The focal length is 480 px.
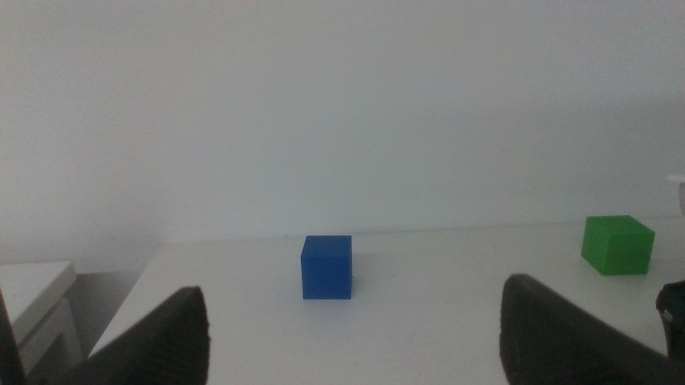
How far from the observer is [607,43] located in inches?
23.65

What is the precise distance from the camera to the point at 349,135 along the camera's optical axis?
0.626 metres

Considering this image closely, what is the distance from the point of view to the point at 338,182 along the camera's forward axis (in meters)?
0.647

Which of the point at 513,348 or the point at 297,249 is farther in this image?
the point at 297,249

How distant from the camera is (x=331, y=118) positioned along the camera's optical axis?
2.025 feet

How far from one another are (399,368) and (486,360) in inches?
2.96

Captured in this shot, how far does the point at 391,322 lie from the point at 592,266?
25.9 centimetres

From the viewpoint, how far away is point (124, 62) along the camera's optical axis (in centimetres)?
58.5

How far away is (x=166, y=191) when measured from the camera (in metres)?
0.642

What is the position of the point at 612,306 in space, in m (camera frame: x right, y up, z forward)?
(0.271, -0.114, 0.488)

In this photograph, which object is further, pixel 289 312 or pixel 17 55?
pixel 17 55

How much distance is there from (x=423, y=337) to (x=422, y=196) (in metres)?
0.245

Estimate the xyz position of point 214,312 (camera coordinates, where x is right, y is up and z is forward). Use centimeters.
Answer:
(-13.2, -12.5, 50.6)

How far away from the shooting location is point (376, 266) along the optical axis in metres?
0.584

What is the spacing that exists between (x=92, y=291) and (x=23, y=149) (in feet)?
0.699

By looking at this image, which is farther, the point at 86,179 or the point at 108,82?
the point at 86,179

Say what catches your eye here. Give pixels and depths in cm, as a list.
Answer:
- green cube [619, 245]: 52.9 cm

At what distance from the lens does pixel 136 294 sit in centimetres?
54.8
